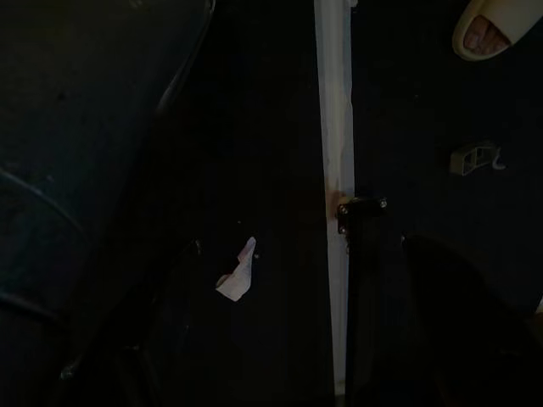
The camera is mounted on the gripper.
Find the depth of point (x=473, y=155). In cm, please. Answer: 55.1 centimetres
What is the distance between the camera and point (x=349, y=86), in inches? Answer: 19.6 inches
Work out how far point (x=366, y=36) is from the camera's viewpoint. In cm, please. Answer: 48.4 centimetres
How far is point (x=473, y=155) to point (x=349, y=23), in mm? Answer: 291 millimetres
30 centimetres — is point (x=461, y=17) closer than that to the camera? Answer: No
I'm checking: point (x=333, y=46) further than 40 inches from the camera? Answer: No
